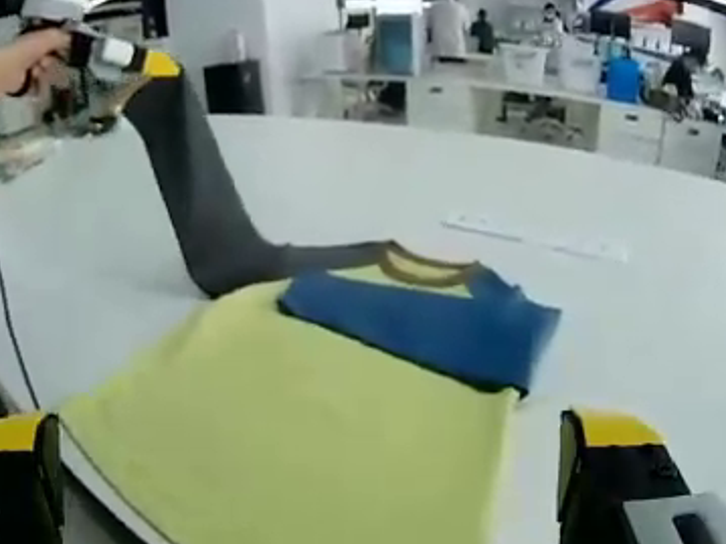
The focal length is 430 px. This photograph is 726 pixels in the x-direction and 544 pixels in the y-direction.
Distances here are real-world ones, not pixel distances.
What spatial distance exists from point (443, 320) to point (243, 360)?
21.1 cm

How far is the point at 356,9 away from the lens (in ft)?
17.342

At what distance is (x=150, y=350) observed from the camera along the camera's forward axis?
0.403 m

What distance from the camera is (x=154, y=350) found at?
0.403 metres

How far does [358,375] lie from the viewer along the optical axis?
0.391m

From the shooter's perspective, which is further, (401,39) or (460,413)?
(401,39)

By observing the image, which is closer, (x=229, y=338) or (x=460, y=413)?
(x=460, y=413)

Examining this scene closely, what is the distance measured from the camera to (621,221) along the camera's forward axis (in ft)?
2.181

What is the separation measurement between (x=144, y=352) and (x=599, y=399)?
452 mm

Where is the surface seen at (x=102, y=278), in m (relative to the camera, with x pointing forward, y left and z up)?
(0.525, 0.364, -0.015)

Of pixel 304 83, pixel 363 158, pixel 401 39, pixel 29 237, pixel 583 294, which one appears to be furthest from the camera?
pixel 304 83

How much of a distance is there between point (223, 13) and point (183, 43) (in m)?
0.510

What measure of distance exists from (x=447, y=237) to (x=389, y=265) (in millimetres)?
127

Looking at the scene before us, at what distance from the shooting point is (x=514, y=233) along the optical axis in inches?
24.92

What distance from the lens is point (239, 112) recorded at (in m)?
2.690

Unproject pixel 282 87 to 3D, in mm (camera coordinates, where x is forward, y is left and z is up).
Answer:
(2905, 575, 1350)

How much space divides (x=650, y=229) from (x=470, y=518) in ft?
2.041

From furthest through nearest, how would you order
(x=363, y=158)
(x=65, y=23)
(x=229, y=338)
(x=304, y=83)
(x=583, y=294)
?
(x=304, y=83), (x=363, y=158), (x=583, y=294), (x=229, y=338), (x=65, y=23)

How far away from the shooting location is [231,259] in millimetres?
514

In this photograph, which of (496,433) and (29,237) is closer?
(496,433)

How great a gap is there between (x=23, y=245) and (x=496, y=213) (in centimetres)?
85.3

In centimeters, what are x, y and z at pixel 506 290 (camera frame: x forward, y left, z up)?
(49.3, -17.2, -2.4)

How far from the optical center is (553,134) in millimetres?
4053
